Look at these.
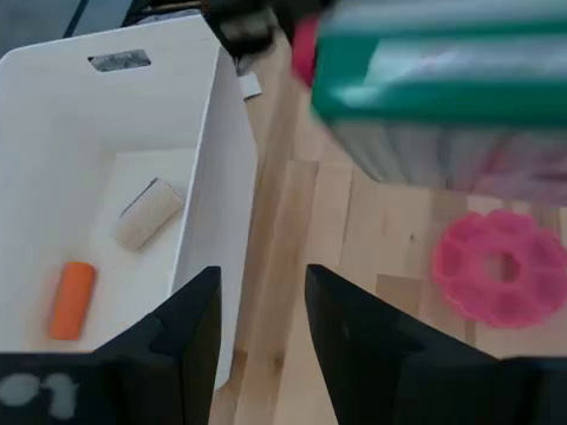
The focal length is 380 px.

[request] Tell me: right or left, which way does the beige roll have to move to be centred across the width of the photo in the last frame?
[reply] right
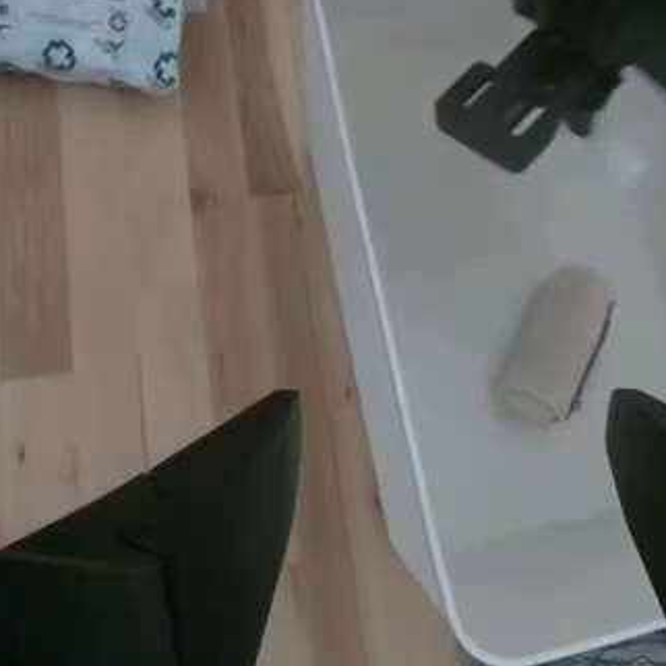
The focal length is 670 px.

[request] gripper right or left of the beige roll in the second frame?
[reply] left
